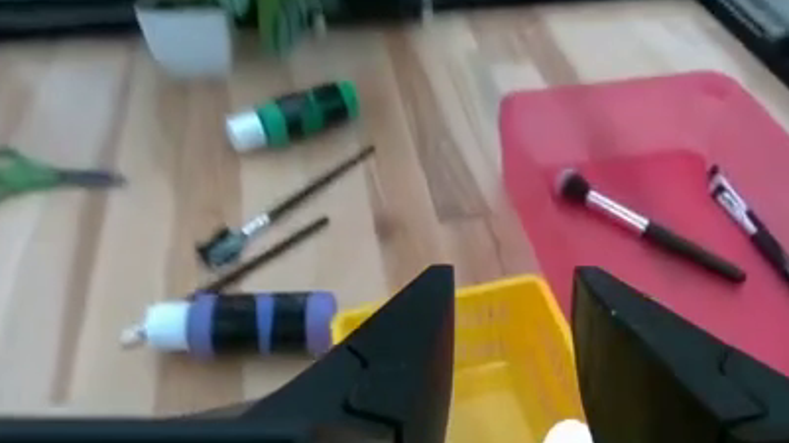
Would shifting the gripper slightly rightward, as seen by the camera, bring it nearer to the silver ferrule at x=597, y=199? Format: JSON
Answer: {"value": "yes"}
Where would you grab the silver ferrule at x=597, y=199, its left or right side, to pull it out toward the nearest side edge of the image? Format: JSON
Answer: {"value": "right"}
